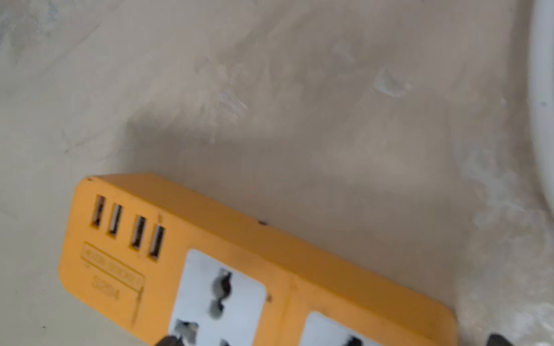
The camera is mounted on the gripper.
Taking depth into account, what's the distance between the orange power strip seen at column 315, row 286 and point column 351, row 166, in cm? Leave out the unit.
4.9
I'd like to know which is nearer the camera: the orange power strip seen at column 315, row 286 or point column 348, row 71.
orange power strip seen at column 315, row 286
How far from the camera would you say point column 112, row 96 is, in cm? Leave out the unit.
19.9
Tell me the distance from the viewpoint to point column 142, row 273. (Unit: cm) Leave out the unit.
14.6
